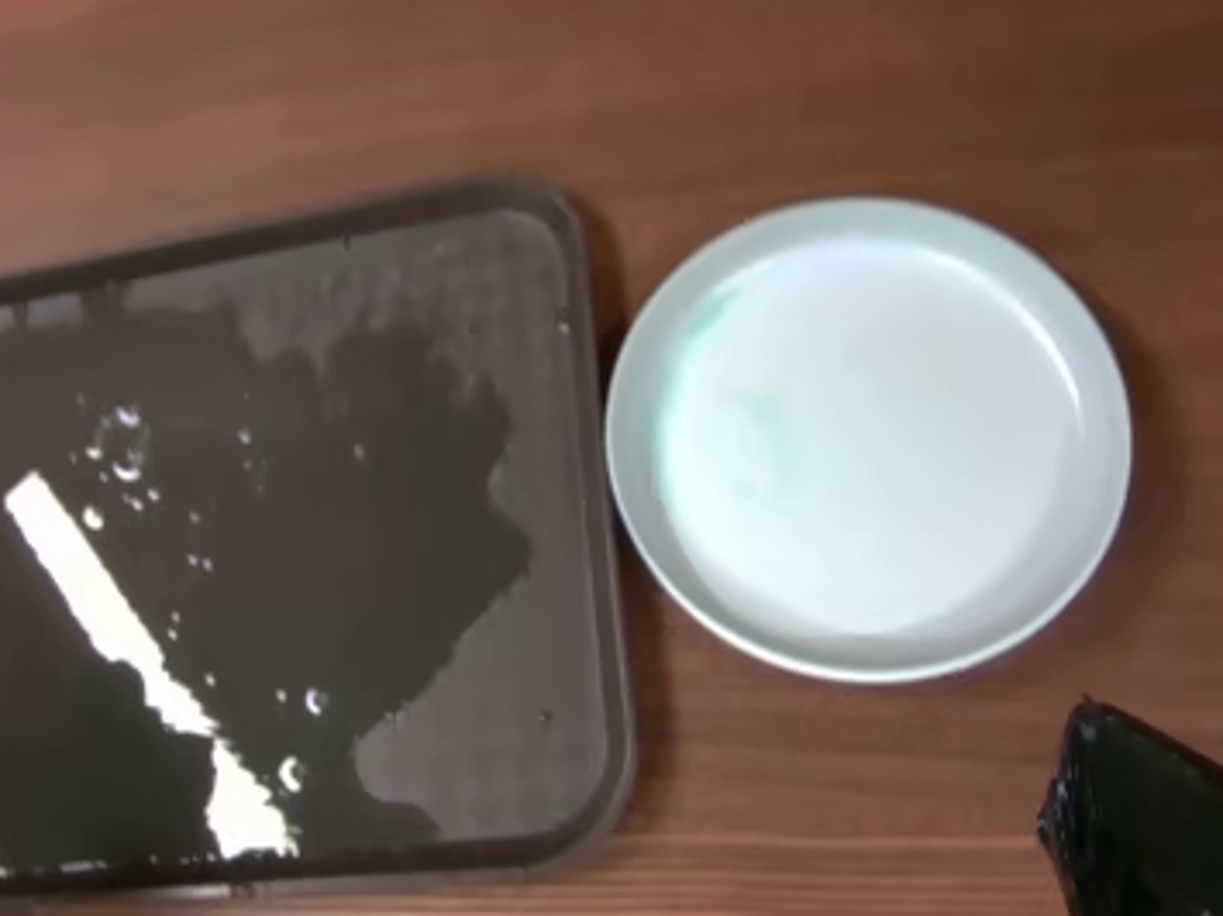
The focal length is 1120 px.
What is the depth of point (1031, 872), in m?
0.364
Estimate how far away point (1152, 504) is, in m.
0.400
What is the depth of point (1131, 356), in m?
0.423
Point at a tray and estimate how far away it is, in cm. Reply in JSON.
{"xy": [353, 418], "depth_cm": 49.8}
